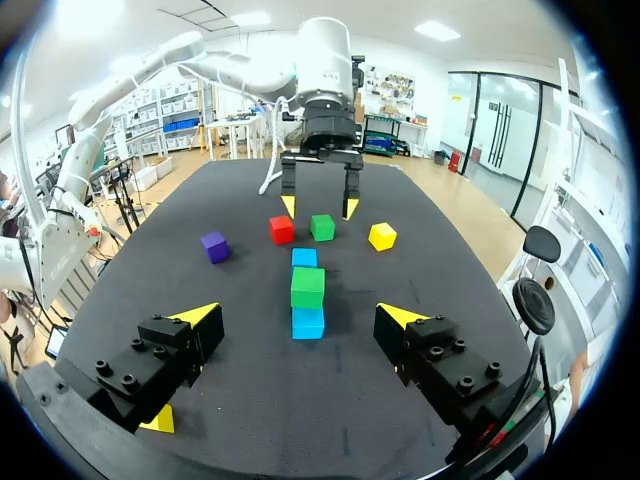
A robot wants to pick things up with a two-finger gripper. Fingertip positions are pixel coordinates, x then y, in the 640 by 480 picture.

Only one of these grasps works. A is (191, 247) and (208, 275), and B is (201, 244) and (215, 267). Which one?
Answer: B

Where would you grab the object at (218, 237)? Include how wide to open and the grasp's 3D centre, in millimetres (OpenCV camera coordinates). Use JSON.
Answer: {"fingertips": [[200, 258], [231, 244]], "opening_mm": 53, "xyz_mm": [-133, 28, 290]}

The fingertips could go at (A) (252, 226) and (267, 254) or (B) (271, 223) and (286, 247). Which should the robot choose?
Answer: B

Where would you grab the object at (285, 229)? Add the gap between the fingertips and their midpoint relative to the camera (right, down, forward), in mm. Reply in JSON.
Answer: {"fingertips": [[260, 226], [298, 247]], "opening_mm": 81, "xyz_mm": [-44, 5, 327]}

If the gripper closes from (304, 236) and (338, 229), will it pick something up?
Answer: Yes

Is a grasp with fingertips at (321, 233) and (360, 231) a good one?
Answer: No

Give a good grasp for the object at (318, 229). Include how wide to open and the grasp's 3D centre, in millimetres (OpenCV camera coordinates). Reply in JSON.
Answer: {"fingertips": [[305, 233], [337, 229]], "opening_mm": 53, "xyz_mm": [25, -2, 342]}

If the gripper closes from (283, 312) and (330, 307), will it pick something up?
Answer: Yes

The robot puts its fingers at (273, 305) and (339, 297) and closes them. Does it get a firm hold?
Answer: Yes

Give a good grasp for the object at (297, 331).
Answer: [[280, 305], [332, 306]]

